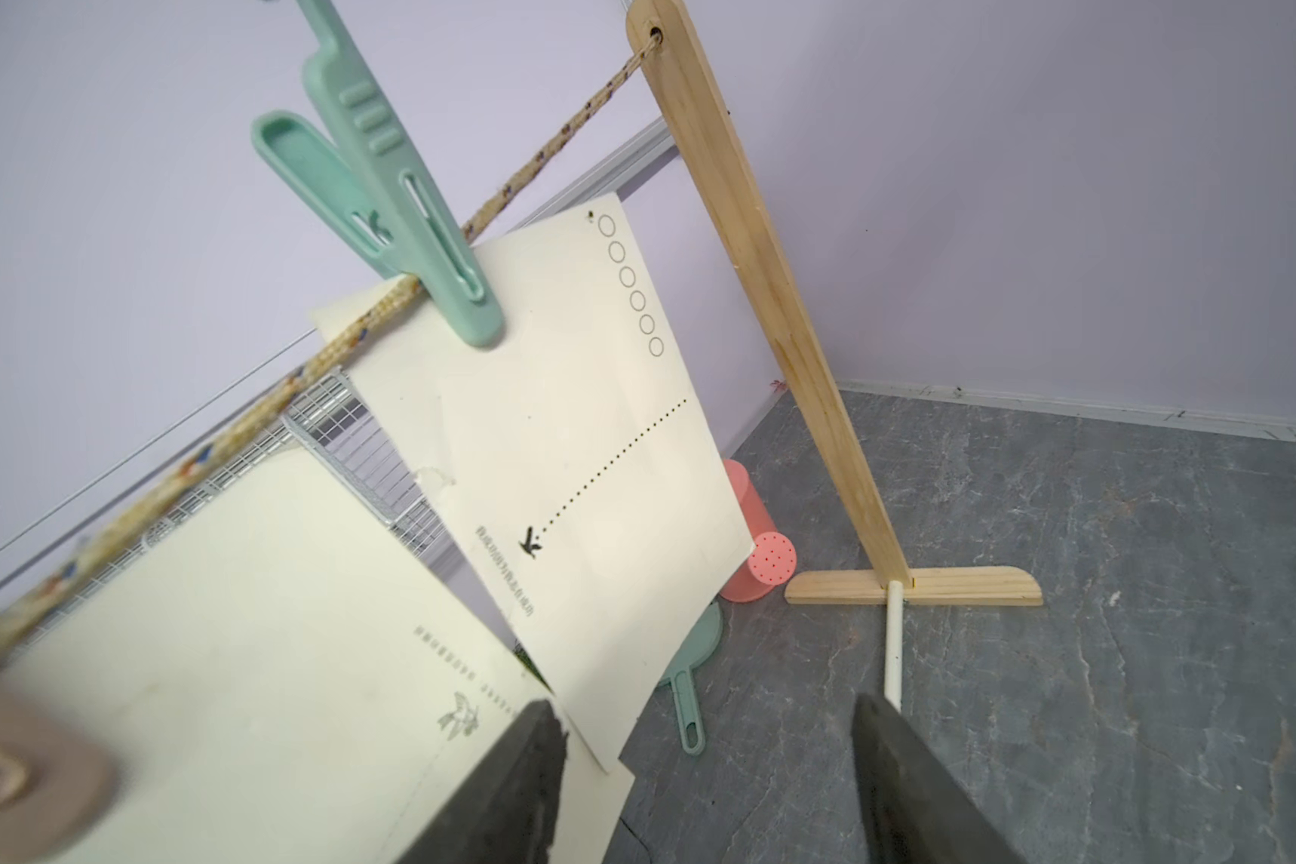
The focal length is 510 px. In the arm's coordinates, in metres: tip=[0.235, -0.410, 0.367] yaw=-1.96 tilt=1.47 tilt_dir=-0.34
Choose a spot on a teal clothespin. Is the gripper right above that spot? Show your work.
Teal clothespin: pixel (365, 186)
Going straight down, the gripper lands: below the image
Gap right in the image ≈ -0.028 m
Gap up in the image ≈ 0.066 m
Image right, in the arm's axes = (cos(yaw), sin(yaw)) = (cos(-1.96), sin(-1.96)) = (-0.379, -0.925)
Image up, in the arm's axes = (-sin(yaw), cos(yaw)) = (0.925, -0.379)
Move = gap right × image right + gap up × image up = -0.028 × (-0.379, -0.925) + 0.066 × (0.925, -0.379) = (0.072, 0.001) m
Goal = tip + move = (0.235, -0.410) + (0.072, 0.001) = (0.307, -0.409) m
Distance to move = √(0.072² + 0.001²) = 0.072 m
Lined up (within 0.02 m)? 0.072 ≥ 0.02, so no
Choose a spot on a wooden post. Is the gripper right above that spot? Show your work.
Wooden post: pixel (677, 66)
Going straight down, the gripper lands: below the image
Gap right in the image ≈ 0.037 m
Gap up in the image ≈ 0.213 m
Image right, in the arm's axes = (cos(yaw), sin(yaw)) = (cos(-1.96), sin(-1.96)) = (-0.379, -0.925)
Image up, in the arm's axes = (-sin(yaw), cos(yaw)) = (0.925, -0.379)
Move = gap right × image right + gap up × image up = 0.037 × (-0.379, -0.925) + 0.213 × (0.925, -0.379) = (0.183, -0.115) m
Goal = tip + move = (0.235, -0.410) + (0.183, -0.115) = (0.418, -0.525) m
Distance to move = √(0.183² + (-0.115)²) = 0.216 m
Lined up (within 0.02 m)? 0.216 ≥ 0.02, so no
